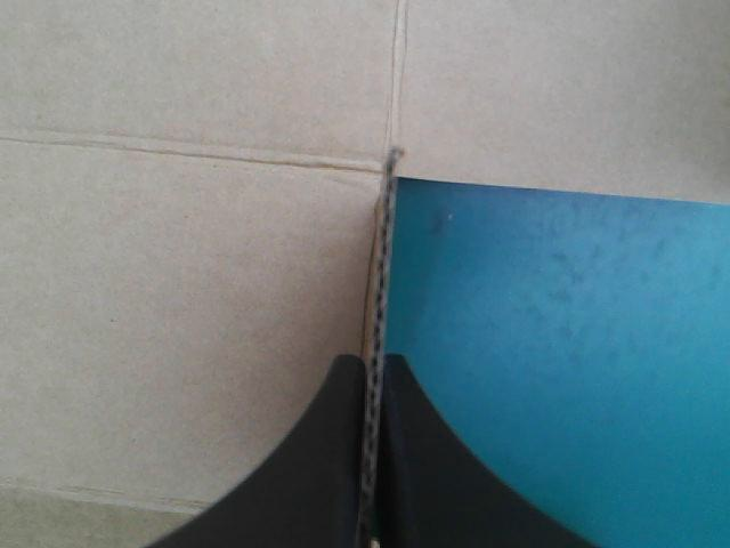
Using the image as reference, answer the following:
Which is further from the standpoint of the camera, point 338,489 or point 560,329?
point 560,329

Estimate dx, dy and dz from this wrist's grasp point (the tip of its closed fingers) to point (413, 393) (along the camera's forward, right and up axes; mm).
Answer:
(-22, 8, 6)

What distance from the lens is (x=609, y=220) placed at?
0.168 meters

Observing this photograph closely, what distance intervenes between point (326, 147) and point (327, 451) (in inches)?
4.16

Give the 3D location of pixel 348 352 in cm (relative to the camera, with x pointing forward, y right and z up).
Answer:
(18.2, -0.5, -3.4)

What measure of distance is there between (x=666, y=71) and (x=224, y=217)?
13.5cm

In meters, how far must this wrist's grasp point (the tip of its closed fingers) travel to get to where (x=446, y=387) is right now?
0.068

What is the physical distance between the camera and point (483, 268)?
0.571 ft

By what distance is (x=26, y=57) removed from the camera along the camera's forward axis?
0.554 feet

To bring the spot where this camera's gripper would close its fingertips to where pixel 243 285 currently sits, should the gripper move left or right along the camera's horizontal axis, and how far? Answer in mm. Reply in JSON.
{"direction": "left", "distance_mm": 40}

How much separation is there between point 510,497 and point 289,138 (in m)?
0.124

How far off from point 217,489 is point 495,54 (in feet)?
0.554

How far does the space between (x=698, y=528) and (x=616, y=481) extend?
3.3cm

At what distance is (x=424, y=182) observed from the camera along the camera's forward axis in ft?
0.555

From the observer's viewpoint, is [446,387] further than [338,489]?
Yes

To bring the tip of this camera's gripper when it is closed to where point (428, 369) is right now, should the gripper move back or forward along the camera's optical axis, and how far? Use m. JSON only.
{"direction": "forward", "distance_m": 0.060}

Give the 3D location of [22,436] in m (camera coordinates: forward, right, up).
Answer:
(0.197, -0.118, -0.066)

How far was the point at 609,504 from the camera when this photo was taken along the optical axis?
19.0cm

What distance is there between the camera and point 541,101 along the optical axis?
162 millimetres

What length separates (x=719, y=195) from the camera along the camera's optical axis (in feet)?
0.541

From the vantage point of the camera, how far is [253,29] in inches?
6.41

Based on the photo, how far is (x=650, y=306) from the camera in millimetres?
174

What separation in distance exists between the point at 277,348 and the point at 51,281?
76mm

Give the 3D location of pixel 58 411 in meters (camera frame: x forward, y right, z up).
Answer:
(0.194, -0.104, -0.056)
